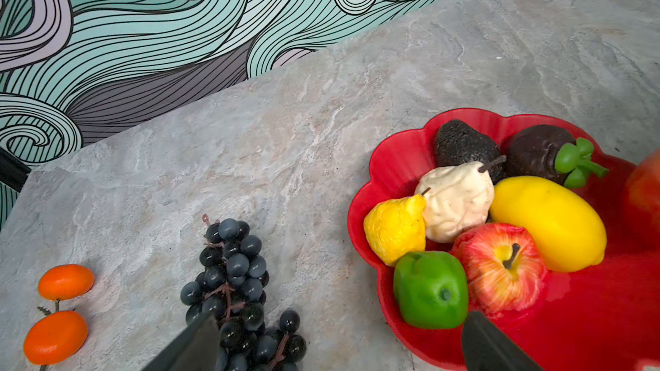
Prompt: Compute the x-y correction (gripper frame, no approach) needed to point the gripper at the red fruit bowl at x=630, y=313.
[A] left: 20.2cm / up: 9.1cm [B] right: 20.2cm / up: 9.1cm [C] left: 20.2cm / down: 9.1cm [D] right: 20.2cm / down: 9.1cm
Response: D

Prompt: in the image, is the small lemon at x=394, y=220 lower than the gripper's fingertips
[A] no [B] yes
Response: A

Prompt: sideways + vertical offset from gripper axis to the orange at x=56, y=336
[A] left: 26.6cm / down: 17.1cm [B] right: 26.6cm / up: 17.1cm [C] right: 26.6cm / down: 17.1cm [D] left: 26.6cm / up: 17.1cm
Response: A

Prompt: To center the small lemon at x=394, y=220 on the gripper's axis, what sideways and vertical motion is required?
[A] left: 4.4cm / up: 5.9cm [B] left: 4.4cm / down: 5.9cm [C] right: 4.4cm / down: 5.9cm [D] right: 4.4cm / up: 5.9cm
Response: C

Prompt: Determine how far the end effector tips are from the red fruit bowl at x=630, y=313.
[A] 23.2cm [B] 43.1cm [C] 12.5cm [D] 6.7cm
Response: A

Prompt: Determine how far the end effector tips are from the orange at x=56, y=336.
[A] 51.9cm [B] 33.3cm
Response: B

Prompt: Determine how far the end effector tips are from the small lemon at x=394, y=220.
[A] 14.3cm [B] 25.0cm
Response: A

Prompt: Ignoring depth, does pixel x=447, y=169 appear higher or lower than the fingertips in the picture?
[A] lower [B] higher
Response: B

